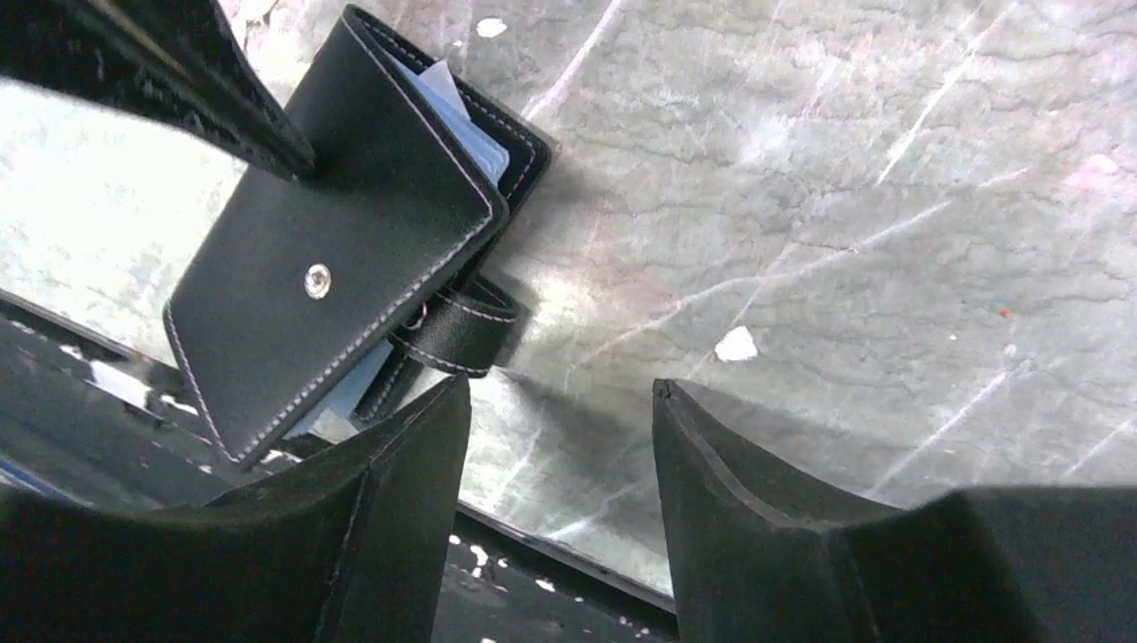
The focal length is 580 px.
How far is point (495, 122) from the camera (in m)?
0.154
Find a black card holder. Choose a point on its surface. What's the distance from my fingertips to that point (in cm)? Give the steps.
Where the fingertips would meet: pixel (556, 392), depth ≈ 14.9 cm
Black card holder: pixel (333, 248), depth ≈ 15.0 cm
Ahead = object depth − fingertip depth = 15.0 − 14.9 = 0.1 cm
Right of the fingertips ≈ -5.8 cm
Down from the fingertips ≈ -3.7 cm
Total distance = √(ahead² + right² + down²) = √(0.1² + (-5.8)² + (-3.7)²) = 6.9 cm
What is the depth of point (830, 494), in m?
0.077
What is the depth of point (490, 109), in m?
0.155
